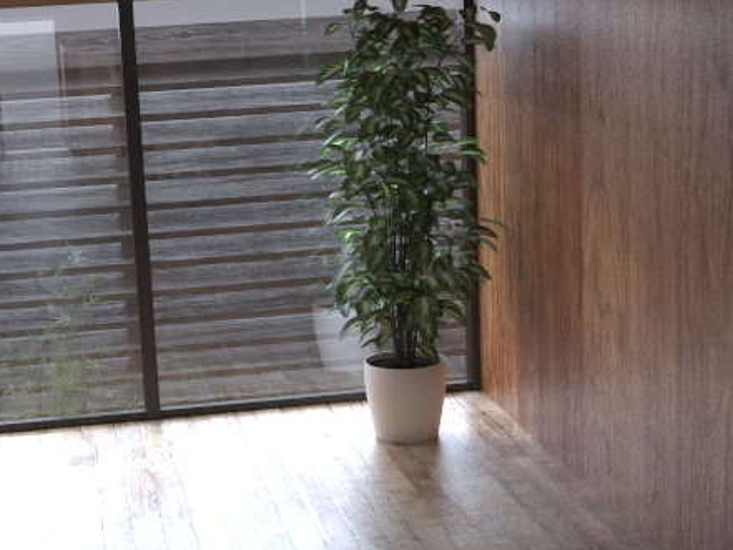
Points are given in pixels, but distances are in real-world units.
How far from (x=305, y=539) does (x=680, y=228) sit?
1293 mm

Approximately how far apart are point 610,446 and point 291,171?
157 cm

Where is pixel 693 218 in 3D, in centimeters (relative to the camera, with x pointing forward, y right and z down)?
(350, 76, -13)

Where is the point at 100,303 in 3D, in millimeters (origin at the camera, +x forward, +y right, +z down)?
(5029, -918, 98)

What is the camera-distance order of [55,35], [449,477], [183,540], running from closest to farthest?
[183,540], [449,477], [55,35]

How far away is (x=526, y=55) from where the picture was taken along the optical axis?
4582 mm

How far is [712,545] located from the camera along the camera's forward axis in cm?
355

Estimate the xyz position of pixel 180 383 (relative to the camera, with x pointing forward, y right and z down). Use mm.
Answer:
(5144, -655, 380)

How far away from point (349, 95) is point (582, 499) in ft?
4.72

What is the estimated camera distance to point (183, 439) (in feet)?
16.0

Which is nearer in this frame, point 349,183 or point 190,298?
point 349,183

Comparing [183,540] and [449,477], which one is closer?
[183,540]

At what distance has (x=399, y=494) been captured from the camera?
4.31 metres

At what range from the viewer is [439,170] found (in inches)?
177

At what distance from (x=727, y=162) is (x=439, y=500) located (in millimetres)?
1415

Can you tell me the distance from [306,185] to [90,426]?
1.13m

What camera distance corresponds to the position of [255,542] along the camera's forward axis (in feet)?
13.0

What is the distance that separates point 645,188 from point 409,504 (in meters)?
1.14

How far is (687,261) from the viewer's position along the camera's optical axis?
3560 mm

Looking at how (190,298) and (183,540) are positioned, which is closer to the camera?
(183,540)

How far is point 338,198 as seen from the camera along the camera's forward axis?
15.5 ft

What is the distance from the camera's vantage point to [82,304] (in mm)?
5017

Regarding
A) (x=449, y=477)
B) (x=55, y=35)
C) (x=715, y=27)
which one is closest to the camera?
(x=715, y=27)
